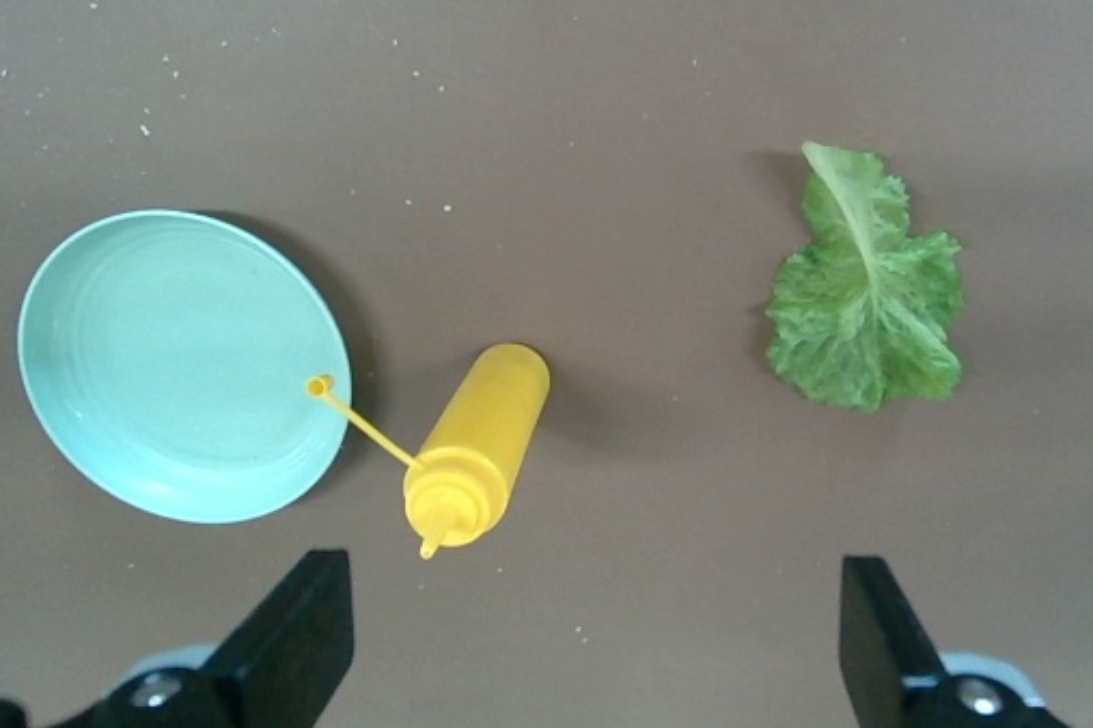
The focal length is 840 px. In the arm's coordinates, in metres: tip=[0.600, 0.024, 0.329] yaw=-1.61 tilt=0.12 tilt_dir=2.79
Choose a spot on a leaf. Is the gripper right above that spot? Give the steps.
Leaf: at (865, 298)
Spot straight below the gripper: (656, 240)
Gap right in the picture ≈ 0.118 m
Gap up in the picture ≈ -0.029 m
Picture right, in the arm's axes = (cos(yaw), sin(yaw)) = (cos(-1.61), sin(-1.61)) = (-0.039, -0.999)
Picture up, in the arm's axes = (-sin(yaw), cos(yaw)) = (0.999, -0.039)
Move = gap right · picture right + gap up · picture up = 0.118 · (-0.039, -0.999) + (-0.029) · (0.999, -0.039) = (-0.034, -0.117) m
New position = tip + move = (0.600, 0.024) + (-0.034, -0.117) = (0.566, -0.093) m
Length of the move = √((-0.034)² + (-0.117)²) = 0.122 m
Lined up (within 0.02 m)? 0.122 ≥ 0.02, so no
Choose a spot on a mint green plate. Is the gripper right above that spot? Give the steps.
Mint green plate: at (171, 341)
Spot straight below the gripper: (656, 240)
Gap right in the picture ≈ -0.298 m
Gap up in the picture ≈ -0.062 m
Picture right, in the arm's axes = (cos(yaw), sin(yaw)) = (cos(-1.61), sin(-1.61)) = (-0.039, -0.999)
Picture up, in the arm's axes = (-sin(yaw), cos(yaw)) = (0.999, -0.039)
Move = gap right · picture right + gap up · picture up = -0.298 · (-0.039, -0.999) + (-0.062) · (0.999, -0.039) = (-0.050, 0.300) m
New position = tip + move = (0.600, 0.024) + (-0.050, 0.300) = (0.550, 0.324) m
Length of the move = √((-0.050)² + 0.300²) = 0.304 m
Lined up (within 0.02 m)? 0.304 ≥ 0.02, so no
